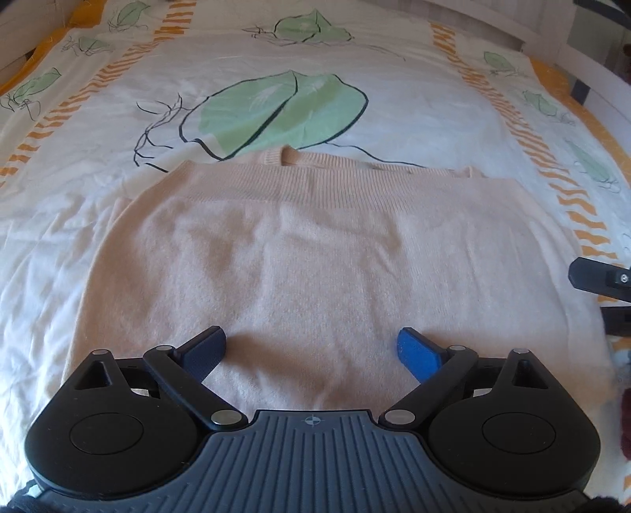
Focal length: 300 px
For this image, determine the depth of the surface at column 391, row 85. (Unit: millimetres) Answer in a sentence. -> Measured from the camera, the surface at column 391, row 85 is 388 mm away.
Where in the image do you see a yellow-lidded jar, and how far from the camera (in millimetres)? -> No yellow-lidded jar in view, so I can't say.
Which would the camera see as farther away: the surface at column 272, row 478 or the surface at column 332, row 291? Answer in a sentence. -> Measured from the camera, the farther of the surface at column 272, row 478 and the surface at column 332, row 291 is the surface at column 332, row 291.
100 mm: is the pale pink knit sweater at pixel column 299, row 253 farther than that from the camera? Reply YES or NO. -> YES
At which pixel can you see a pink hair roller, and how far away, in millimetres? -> No pink hair roller in view, so I can't say.
